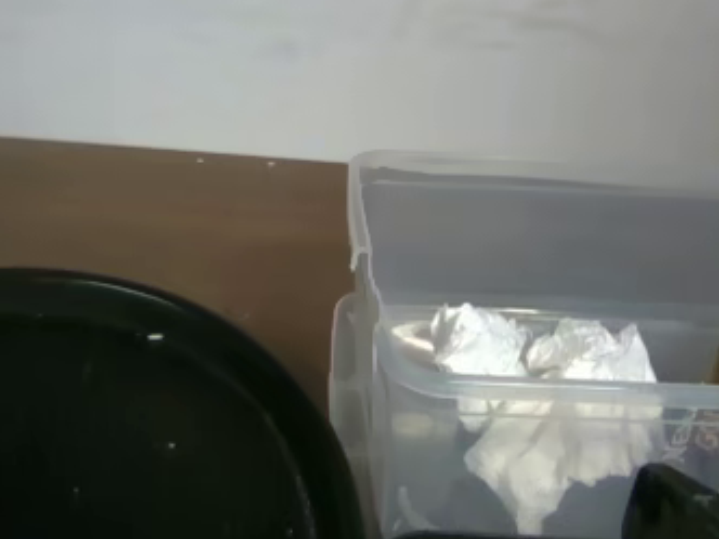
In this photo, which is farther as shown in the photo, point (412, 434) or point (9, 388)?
point (9, 388)

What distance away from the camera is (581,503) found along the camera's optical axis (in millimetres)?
269

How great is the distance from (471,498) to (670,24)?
1.492ft

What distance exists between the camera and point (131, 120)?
2.039 feet

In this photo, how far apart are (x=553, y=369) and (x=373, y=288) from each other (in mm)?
116

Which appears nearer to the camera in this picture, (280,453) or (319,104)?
(280,453)

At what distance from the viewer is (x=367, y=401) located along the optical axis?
309 millimetres

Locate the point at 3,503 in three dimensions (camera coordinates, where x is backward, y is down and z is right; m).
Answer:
(-0.285, 0.099, -0.150)

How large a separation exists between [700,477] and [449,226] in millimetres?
181

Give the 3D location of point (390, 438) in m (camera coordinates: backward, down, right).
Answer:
(-0.251, 0.059, 0.010)

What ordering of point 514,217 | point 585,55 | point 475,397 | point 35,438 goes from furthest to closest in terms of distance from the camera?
1. point 585,55
2. point 514,217
3. point 35,438
4. point 475,397

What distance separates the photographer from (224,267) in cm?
46.8

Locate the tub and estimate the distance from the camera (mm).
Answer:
(637, 219), 404 mm

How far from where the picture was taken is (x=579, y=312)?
44.3 cm

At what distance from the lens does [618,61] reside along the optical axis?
0.585 metres

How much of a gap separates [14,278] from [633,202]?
355mm

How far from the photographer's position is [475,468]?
255 mm

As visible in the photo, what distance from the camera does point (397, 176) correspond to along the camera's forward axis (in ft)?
1.212
